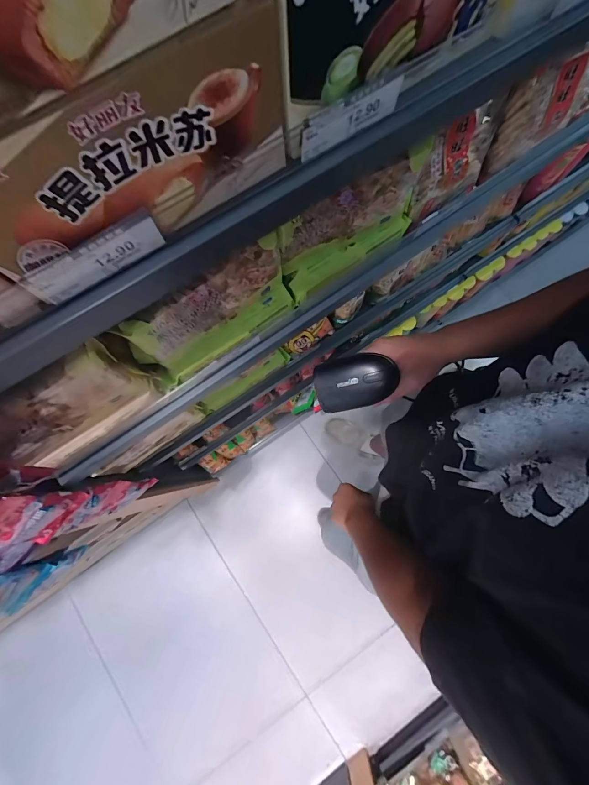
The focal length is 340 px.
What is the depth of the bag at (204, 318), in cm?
44.7
